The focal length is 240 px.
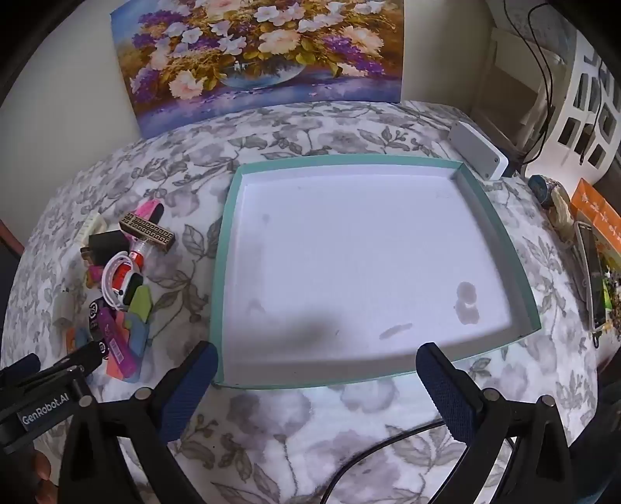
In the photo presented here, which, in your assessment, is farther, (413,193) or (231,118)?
(231,118)

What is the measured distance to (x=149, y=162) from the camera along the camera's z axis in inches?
13.33

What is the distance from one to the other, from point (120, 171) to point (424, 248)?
0.565m

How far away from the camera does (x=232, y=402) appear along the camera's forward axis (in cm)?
16.5

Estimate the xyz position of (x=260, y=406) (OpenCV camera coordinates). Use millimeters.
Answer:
(-43, 105, 164)

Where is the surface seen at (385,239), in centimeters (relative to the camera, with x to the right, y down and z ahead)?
(7.0, -3.4, 22.8)

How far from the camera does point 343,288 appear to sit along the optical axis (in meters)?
0.206

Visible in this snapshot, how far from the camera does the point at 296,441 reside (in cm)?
15.0

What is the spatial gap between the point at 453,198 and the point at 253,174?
0.249 metres

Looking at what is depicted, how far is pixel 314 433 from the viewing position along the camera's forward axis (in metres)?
0.153

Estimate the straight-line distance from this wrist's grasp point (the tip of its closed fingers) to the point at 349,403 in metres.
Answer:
0.077

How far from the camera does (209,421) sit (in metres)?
0.156

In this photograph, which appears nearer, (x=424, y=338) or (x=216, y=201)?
(x=424, y=338)

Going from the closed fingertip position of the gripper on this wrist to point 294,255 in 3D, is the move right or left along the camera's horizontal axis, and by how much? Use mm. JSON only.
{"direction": "left", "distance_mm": 21}

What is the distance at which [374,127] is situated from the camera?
33.2cm

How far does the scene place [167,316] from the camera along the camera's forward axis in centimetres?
20.1

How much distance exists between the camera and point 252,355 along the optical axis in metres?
0.182

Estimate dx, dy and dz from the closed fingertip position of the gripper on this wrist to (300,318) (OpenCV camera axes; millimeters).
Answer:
(-12, 1, 66)

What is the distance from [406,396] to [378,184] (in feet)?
0.751

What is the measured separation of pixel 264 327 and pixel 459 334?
0.566 feet

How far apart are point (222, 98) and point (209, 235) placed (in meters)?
0.346

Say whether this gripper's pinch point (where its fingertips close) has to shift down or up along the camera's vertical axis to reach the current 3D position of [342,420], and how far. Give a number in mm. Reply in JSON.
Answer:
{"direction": "down", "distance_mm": 76}

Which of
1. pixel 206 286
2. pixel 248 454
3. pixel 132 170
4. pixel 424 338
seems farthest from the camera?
pixel 132 170

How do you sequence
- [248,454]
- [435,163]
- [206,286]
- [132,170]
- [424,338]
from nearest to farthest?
1. [248,454]
2. [424,338]
3. [206,286]
4. [435,163]
5. [132,170]

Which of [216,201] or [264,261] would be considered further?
[216,201]

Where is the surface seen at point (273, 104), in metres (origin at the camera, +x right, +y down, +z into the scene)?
(-0.084, -0.343, 0.390)

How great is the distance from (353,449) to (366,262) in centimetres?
16.3
